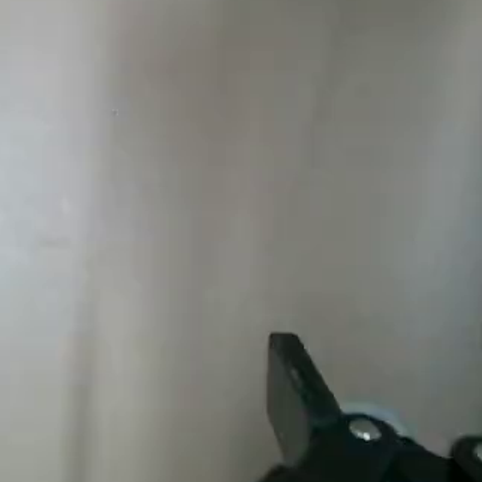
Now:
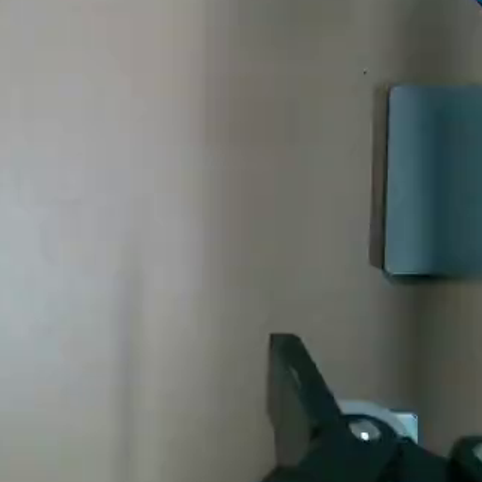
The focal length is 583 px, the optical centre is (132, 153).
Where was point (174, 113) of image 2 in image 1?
[230, 120]
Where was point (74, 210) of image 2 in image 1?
[70, 255]
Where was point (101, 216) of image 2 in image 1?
[109, 265]
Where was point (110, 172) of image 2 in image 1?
[126, 204]
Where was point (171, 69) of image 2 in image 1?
[231, 52]
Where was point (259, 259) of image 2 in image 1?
[332, 332]
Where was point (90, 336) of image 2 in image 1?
[86, 422]
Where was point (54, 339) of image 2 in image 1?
[36, 424]
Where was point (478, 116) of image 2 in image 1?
out of view
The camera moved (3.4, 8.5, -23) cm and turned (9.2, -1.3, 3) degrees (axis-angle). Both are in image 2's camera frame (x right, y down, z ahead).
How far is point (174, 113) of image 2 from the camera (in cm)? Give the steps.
In image 1: (230, 120)
Lens distortion: small
Corrected for the turn = (230, 120) rotated by (-9.2, 1.3, -3) degrees = (245, 208)
Parallax in y = 208 - 113 = 95 px
Pixels from centre = 208 - 153 = 55 px
Depth = (focal length * move down - pixels from centre * move ahead) / parallax = (583 * 8.5 - 55 * (-23)) / 95 = (4955.5 - (-1265)) / 95 = 6220.5 / 95 = 65.5 cm
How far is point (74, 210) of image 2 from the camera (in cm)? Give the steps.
In image 1: (70, 255)
Lens distortion: small
Corrected for the turn = (70, 255) rotated by (-9.2, 1.3, -3) degrees = (89, 358)
Parallax in y = 358 - 210 = 148 px
Pixels from centre = 358 - 153 = 205 px
Depth = (focal length * move down - pixels from centre * move ahead) / parallax = (583 * 8.5 - 205 * (-23)) / 148 = (4955.5 - (-4715)) / 148 = 9670.5 / 148 = 65.3 cm
